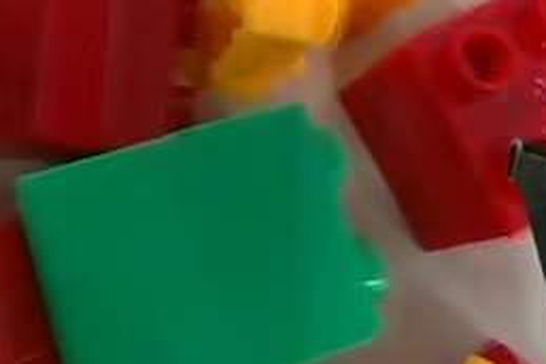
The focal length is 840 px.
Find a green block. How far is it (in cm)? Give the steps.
Pixel: (205, 267)
Endpoints: (49, 311), (344, 217)
Apparent size = √((344 - 49)² + (311 - 217)²) = 310 px
True size ≈ 3.7 cm
Distance from the camera = focal length × true size / apparent size = 840 × 3.7 / 310 = 10.0 cm
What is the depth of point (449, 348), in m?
0.12
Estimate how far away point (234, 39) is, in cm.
10.6
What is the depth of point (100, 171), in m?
0.10
